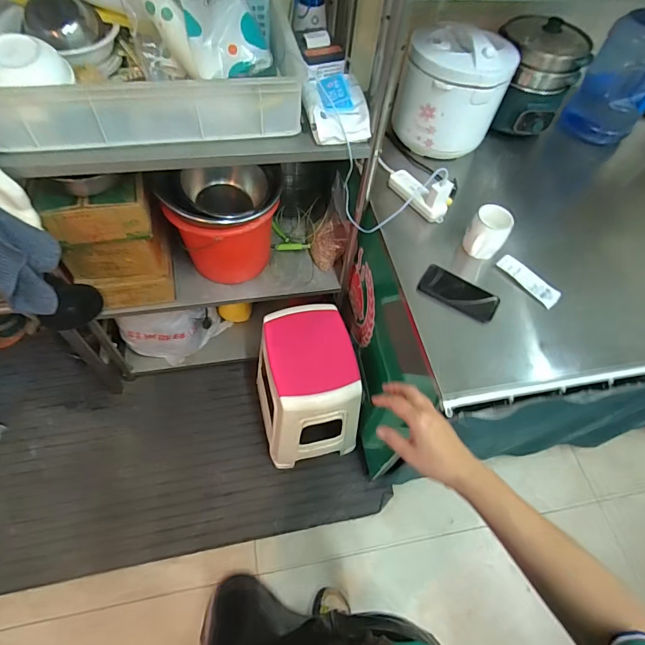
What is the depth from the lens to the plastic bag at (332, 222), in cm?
128.3
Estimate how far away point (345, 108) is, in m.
0.83
